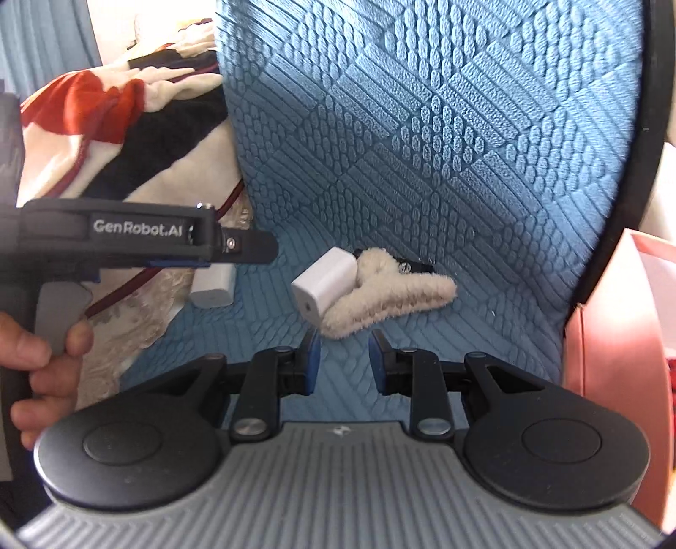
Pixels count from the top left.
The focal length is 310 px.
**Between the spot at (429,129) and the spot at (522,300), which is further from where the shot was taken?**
The spot at (522,300).

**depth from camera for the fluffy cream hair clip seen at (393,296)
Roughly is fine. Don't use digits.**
Twenty-five centimetres.

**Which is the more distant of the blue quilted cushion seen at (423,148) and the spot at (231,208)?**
The spot at (231,208).

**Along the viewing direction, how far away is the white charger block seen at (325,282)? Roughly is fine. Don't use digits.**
Twenty-five centimetres.

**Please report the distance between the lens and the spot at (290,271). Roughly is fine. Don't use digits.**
Thirty-three centimetres.

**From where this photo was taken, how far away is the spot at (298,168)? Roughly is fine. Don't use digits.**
Thirty centimetres.

